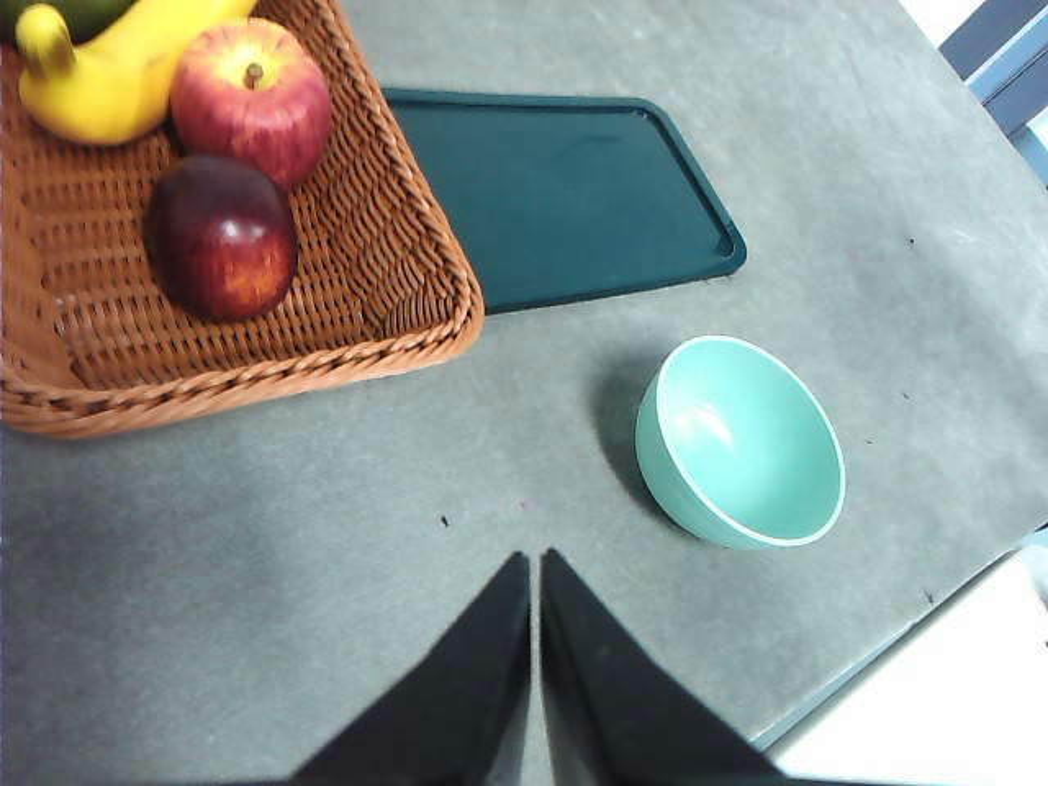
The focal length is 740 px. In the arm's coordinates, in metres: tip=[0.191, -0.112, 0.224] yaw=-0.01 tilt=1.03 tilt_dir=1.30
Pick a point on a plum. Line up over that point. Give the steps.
Plum: at (223, 236)
Where the gripper would land: (324, 770)
Error right in the picture ≈ -0.080 m
Error up in the picture ≈ 0.173 m
Picture right, in the arm's axes = (cos(yaw), sin(yaw)) = (cos(-0.01), sin(-0.01)) = (1.000, -0.010)
Picture up, in the arm's axes = (-sin(yaw), cos(yaw)) = (0.010, 1.000)
Move = error right · picture right + error up · picture up = -0.080 · (1.000, -0.010) + 0.173 · (0.010, 1.000) = (-0.078, 0.174) m
Target = tip + move = (0.191, -0.112) + (-0.078, 0.174) = (0.113, 0.062) m
Distance to move = √((-0.078)² + 0.174²) = 0.191 m
Already lined up (within 0.02 m)? 0.191 ≥ 0.02, so no
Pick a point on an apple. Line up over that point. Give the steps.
Apple: at (252, 99)
Where the gripper would land: (324, 770)
Error right in the picture ≈ -0.084 m
Error up in the picture ≈ 0.246 m
Picture right, in the arm's axes = (cos(yaw), sin(yaw)) = (cos(-0.01), sin(-0.01)) = (1.000, -0.010)
Picture up, in the arm's axes = (-sin(yaw), cos(yaw)) = (0.010, 1.000)
Move = error right · picture right + error up · picture up = -0.084 · (1.000, -0.010) + 0.246 · (0.010, 1.000) = (-0.082, 0.247) m
Target = tip + move = (0.191, -0.112) + (-0.082, 0.247) = (0.109, 0.135) m
Distance to move = √((-0.082)² + 0.247²) = 0.260 m
Already lined up (within 0.02 m)? 0.260 ≥ 0.02, so no
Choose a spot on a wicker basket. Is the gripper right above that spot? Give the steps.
Wicker basket: at (387, 311)
Where the gripper would land: (324, 770)
Error right in the picture ≈ -0.007 m, ignoring height (the point only appears right of the landing spot because of the viewpoint)
Error up in the picture ≈ 0.197 m
Picture right, in the arm's axes = (cos(yaw), sin(yaw)) = (cos(-0.01), sin(-0.01)) = (1.000, -0.010)
Picture up, in the arm's axes = (-sin(yaw), cos(yaw)) = (0.010, 1.000)
Move = error right · picture right + error up · picture up = -0.007 · (1.000, -0.010) + 0.197 · (0.010, 1.000) = (-0.005, 0.197) m
Target = tip + move = (0.191, -0.112) + (-0.005, 0.197) = (0.186, 0.085) m
Distance to move = √((-0.005)² + 0.197²) = 0.197 m
Lined up (within 0.02 m)? 0.197 ≥ 0.02, so no
